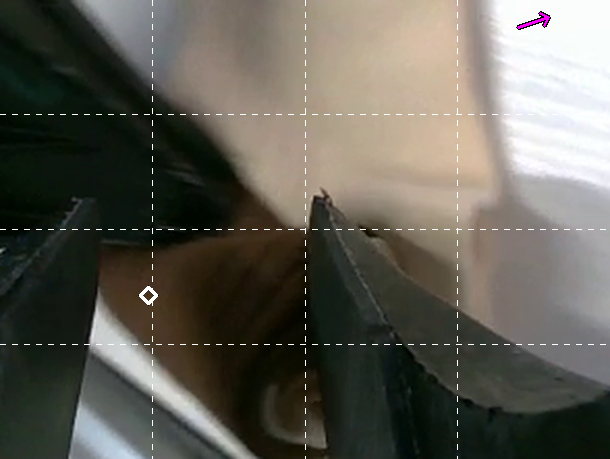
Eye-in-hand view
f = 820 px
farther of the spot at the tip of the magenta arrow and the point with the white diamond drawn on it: point with the white diamond drawn on it
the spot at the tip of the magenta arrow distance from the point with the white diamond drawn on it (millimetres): 99
